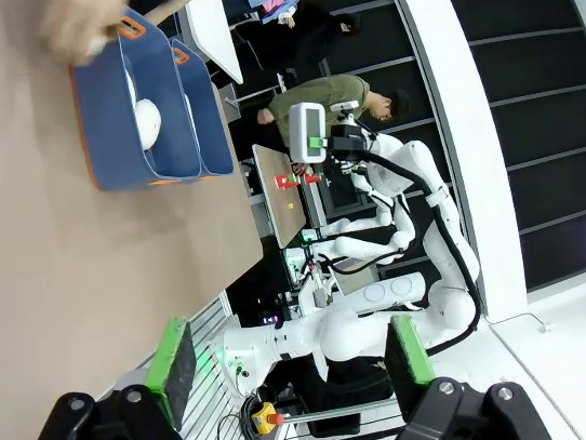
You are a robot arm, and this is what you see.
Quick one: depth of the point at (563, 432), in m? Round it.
2.05 m
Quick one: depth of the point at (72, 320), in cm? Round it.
39 cm
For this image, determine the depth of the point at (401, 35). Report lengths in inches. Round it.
165 in
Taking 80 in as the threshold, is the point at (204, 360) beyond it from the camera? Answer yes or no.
No
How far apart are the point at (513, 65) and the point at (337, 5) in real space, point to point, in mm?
2197 mm
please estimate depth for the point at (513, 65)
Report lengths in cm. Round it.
383 cm
